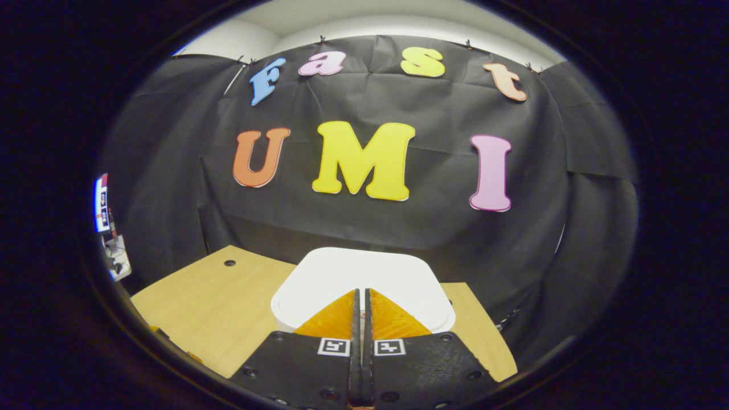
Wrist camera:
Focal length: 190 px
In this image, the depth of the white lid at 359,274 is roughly 264 mm.
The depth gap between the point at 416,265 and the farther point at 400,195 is 319 mm.
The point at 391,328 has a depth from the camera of 85 mm.
